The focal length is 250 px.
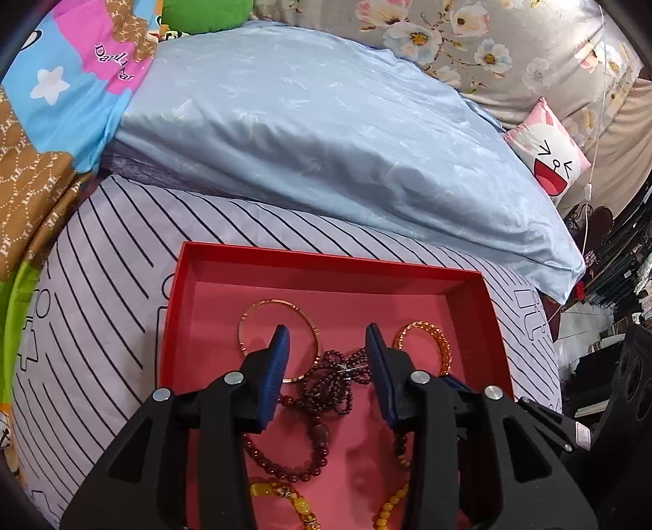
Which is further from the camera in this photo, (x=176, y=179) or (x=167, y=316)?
(x=176, y=179)

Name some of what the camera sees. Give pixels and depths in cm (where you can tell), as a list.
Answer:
- red tray [326,258]: 15.7 cm
- blue pillow [326,143]: 25.5 cm
- thin gold bangle [261,309]
- dark red bead bracelet [285,460]

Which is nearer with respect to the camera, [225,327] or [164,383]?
[164,383]

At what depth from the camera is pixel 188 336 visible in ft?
0.47

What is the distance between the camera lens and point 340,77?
395 mm

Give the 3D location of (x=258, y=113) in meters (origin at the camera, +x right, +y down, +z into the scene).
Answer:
(-0.076, -0.169, 0.238)

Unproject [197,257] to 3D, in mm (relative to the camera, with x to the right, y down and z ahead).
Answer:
(-79, -5, 140)

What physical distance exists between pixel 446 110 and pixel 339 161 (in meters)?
0.54

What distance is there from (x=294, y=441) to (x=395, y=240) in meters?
0.21

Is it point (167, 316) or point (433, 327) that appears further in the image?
point (433, 327)

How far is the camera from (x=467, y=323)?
0.668 ft

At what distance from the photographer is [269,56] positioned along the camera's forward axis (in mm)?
373

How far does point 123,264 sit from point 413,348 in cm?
24.8

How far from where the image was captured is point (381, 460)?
0.14 m

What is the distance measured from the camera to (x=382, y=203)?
32.3 cm

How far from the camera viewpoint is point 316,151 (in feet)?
0.86

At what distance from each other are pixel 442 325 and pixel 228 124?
0.30 meters

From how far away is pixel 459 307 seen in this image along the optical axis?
21.7cm
